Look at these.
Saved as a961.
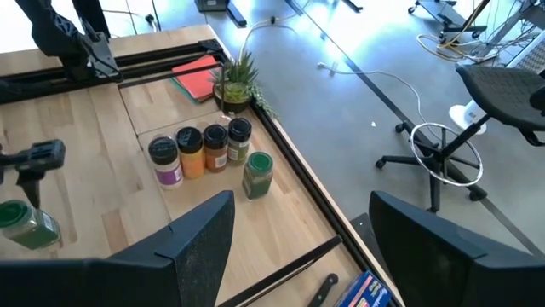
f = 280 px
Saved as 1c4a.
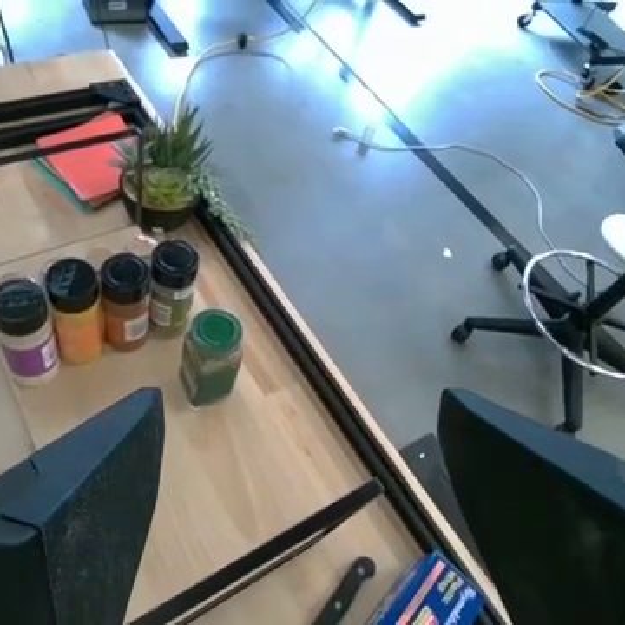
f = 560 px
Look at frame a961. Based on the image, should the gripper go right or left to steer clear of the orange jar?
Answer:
right
